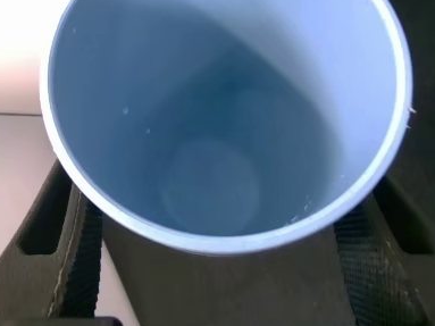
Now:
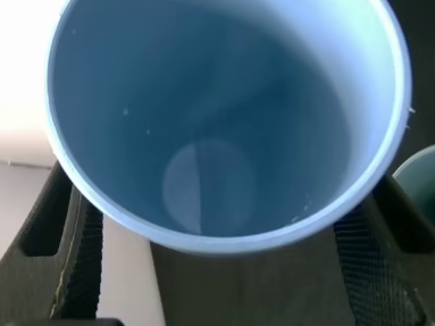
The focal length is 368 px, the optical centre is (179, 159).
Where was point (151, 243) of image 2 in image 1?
hidden
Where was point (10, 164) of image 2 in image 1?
out of view
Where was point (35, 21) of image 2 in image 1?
out of view
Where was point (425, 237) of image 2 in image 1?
on the gripper
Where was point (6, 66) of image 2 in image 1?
out of view
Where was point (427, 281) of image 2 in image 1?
on the gripper
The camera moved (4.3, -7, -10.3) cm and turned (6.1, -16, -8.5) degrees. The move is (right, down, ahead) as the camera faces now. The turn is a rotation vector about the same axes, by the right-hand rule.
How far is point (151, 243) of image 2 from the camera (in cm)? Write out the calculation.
In image 1: hidden, so can't triangulate
Estimated depth ≈ 63.4 cm
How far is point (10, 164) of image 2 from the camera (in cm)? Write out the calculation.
In image 1: out of view, so can't triangulate
Estimated depth ≈ 64.0 cm
